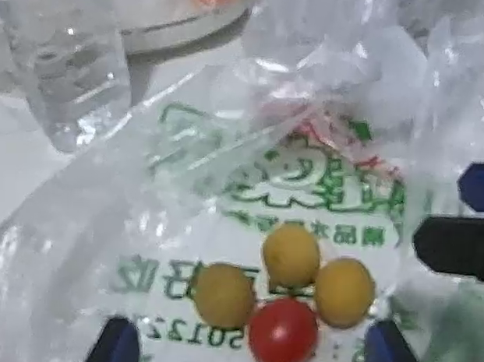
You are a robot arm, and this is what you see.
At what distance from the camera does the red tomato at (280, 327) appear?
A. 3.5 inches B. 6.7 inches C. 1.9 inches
B
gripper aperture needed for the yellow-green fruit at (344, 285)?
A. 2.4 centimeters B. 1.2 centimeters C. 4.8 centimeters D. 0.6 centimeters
A
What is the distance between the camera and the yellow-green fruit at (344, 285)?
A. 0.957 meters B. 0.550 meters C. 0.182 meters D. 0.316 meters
C
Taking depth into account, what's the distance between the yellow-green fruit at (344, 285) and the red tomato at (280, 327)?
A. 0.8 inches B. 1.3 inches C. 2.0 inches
B
